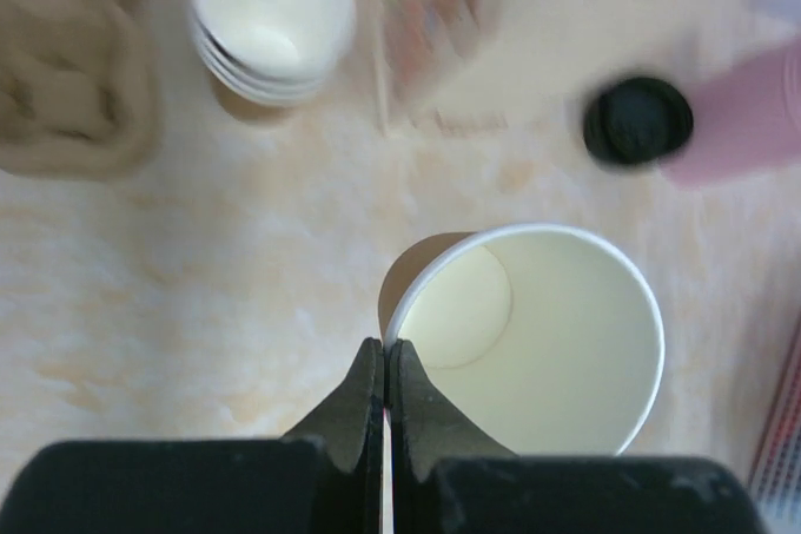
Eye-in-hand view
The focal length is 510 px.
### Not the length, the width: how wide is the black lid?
around 4.2 inches

